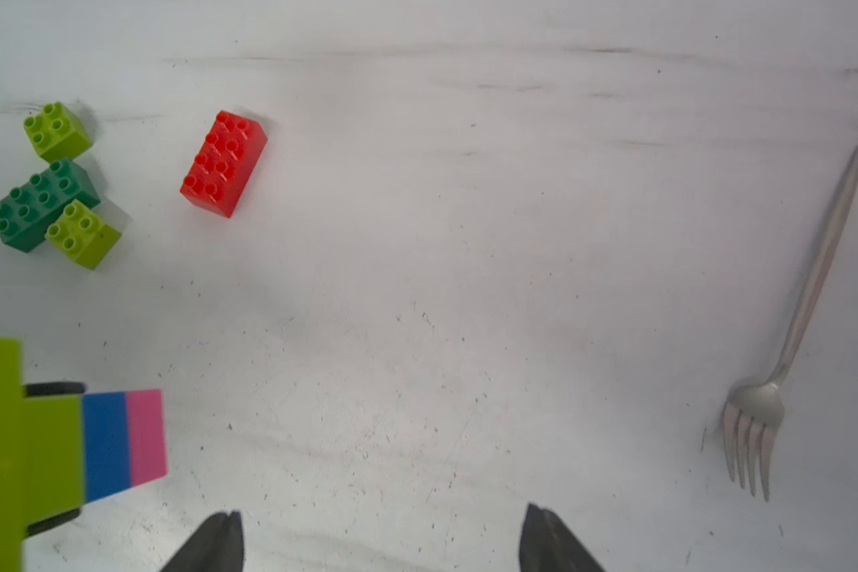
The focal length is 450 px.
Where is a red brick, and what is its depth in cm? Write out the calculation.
Position in the image: (225, 163)
Opposite edges: (203, 207), (246, 118)
Size in pixels = √((246 - 203)² + (207 - 118)²) = 99 px
Actual size ≈ 6.7 cm
Depth = focal length × actual size / size in pixels = 450 × 6.7 / 99 = 30.5 cm
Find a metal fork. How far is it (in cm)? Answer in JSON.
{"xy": [808, 310], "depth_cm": 26.3}
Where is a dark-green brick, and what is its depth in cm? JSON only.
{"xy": [39, 202], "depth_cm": 31.3}
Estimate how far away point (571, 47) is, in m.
0.329
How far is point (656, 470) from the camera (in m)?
0.251
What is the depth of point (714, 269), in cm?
27.7
